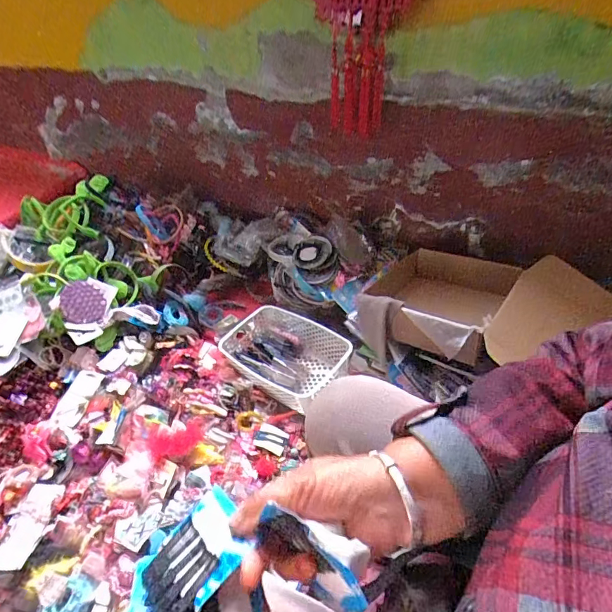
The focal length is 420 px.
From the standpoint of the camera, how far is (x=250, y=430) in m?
0.93

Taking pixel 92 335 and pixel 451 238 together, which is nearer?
pixel 92 335

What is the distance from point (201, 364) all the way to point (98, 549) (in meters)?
0.45

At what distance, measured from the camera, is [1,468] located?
85.3 cm

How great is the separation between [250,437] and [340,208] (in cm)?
79.4

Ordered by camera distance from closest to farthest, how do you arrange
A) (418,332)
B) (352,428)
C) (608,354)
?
1. (608,354)
2. (352,428)
3. (418,332)

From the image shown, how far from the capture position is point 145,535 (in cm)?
68.6

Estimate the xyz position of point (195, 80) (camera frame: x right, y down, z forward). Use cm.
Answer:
(-34.6, -70.8, 132.8)

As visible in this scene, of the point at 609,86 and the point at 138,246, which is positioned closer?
the point at 609,86

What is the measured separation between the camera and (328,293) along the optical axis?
3.598 ft

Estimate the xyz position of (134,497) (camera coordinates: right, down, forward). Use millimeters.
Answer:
(-314, 350, 772)

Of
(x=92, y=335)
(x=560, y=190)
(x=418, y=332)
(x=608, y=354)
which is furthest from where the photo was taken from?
(x=560, y=190)

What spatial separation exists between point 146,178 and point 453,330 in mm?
1423

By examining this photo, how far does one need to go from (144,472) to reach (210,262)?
2.335 ft

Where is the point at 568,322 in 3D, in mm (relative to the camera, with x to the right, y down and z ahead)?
(571, 36, 918)

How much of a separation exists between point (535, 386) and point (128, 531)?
679 mm

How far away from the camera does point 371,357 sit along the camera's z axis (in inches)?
39.72

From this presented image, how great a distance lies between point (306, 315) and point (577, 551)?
934 mm

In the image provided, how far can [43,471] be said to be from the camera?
84.4cm

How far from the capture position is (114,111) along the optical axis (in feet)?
5.06

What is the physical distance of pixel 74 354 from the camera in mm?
1019

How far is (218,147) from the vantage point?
56.30 inches

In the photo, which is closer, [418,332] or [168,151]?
[418,332]
